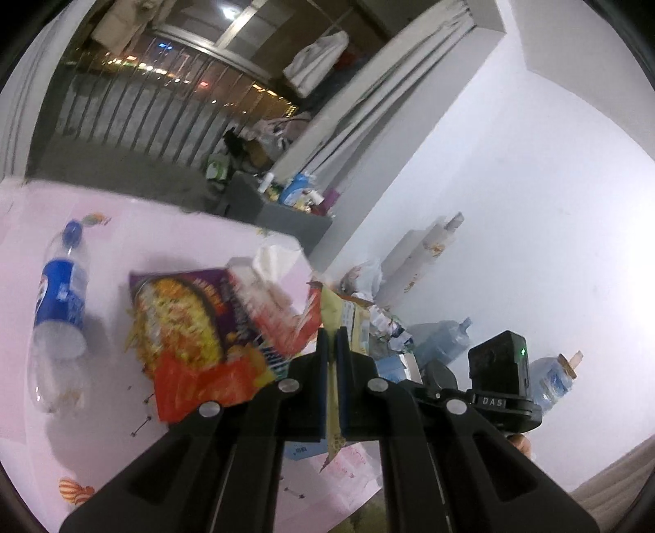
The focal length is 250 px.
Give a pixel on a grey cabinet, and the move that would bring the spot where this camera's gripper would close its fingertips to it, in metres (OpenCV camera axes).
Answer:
(287,222), offset (-0.206, -0.305, 1.109)

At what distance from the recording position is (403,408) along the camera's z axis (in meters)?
0.069

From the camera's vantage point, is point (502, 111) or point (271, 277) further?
point (502, 111)

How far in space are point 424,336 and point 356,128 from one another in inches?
59.54

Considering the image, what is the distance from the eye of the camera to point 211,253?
1.389ft

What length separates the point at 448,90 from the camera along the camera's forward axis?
115.6 cm

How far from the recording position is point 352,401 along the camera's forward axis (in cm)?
7.8

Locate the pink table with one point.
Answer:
(102,451)

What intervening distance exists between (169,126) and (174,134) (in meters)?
0.094

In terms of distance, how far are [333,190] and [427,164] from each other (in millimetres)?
655

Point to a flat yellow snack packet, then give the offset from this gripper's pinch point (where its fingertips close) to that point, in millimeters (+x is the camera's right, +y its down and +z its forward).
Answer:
(348, 316), offset (11, -13, 7)

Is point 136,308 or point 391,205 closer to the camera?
point 136,308

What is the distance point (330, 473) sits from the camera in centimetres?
22.7

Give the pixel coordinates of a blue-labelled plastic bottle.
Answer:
[59, 316]

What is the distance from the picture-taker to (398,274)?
178.2cm

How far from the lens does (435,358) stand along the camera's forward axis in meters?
1.380

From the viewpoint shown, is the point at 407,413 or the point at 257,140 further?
the point at 257,140

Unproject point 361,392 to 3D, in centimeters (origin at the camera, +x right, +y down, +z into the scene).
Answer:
(1.2, 4.0, 8.1)

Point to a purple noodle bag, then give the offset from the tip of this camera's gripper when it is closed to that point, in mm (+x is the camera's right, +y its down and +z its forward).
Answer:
[180,324], offset (-151, 15, 93)

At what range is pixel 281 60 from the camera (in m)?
1.662

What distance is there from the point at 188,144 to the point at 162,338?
229.7cm

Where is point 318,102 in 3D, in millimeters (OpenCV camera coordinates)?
(-75, -1320, 1595)
